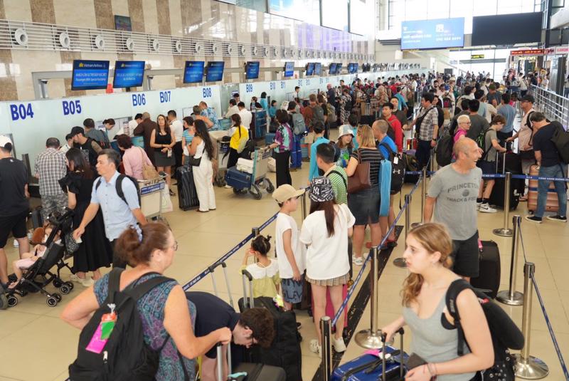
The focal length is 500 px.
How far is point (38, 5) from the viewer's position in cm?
1164

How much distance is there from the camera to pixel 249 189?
10.6 m

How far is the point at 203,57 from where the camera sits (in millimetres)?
18969

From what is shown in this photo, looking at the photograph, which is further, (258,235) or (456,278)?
(258,235)

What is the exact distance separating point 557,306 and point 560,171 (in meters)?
3.09

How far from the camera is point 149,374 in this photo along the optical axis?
90.1 inches

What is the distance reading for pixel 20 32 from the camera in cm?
1105

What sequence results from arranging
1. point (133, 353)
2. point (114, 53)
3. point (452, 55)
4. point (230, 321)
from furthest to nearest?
point (452, 55) > point (114, 53) > point (230, 321) > point (133, 353)

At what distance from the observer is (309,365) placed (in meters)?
4.19

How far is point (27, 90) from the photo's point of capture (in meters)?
11.5

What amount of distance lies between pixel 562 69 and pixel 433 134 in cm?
1768

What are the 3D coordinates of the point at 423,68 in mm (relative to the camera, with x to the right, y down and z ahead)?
(14100, -12333, 50406)

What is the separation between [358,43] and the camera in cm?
4378

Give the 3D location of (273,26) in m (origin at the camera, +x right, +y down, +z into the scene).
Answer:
(-0.56, -8.32, 25.30)

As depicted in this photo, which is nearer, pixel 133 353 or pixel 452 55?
pixel 133 353

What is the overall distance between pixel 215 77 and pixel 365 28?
1319 inches

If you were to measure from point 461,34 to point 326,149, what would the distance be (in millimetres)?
37637

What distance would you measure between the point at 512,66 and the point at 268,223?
162 feet

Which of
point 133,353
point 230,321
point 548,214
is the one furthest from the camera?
point 548,214

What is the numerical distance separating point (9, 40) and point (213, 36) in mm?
9803

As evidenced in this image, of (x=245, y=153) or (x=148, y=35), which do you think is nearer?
(x=245, y=153)

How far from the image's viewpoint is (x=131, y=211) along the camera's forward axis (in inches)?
206

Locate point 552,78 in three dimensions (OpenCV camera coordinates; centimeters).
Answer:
(1508, -629, 2800)
